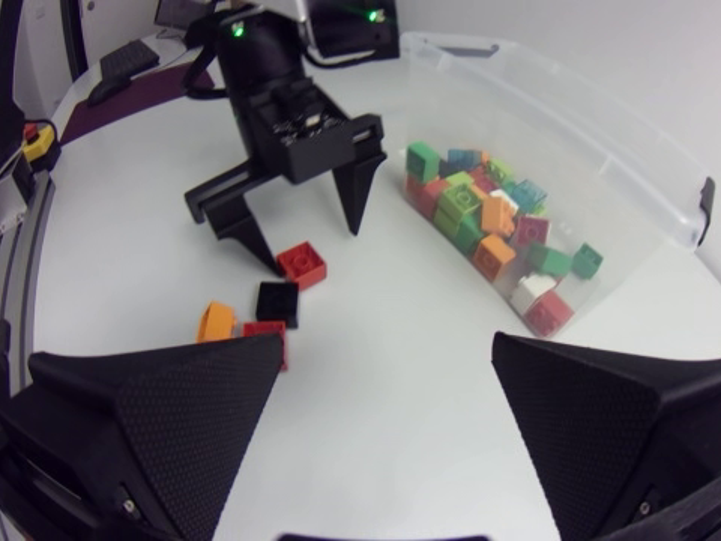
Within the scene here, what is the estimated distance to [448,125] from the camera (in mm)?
256

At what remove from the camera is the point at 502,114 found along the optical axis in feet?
0.646

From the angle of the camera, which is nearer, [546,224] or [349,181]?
[546,224]

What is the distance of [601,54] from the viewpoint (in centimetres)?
40.7

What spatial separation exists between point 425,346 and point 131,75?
36.49 inches

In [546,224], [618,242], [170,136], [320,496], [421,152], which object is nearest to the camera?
[618,242]

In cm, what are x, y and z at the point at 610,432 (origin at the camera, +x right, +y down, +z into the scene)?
(4.4, 3.0, 4.4)

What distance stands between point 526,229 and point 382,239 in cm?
14.3

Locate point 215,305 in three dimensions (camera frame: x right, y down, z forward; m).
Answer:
(-0.107, 0.027, 0.236)

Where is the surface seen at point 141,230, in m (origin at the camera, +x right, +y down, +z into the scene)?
(-0.241, -0.040, 0.318)

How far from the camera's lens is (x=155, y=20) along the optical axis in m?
0.925

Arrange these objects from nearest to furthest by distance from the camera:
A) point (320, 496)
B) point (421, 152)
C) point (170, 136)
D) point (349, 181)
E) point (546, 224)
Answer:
point (320, 496) < point (546, 224) < point (349, 181) < point (421, 152) < point (170, 136)

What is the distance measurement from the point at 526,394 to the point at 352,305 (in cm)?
21.4

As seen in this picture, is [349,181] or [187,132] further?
[187,132]

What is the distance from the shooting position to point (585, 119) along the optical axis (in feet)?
0.903

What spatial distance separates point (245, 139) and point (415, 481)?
10.54 inches

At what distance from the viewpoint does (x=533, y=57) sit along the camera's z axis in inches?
11.60

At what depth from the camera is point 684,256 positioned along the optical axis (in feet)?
1.215

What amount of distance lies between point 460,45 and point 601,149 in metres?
0.218

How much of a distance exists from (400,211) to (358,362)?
0.179 meters

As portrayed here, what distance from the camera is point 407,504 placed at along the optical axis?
0.189 metres

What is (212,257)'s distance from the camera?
11.96 inches

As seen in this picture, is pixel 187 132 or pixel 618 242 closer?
pixel 618 242
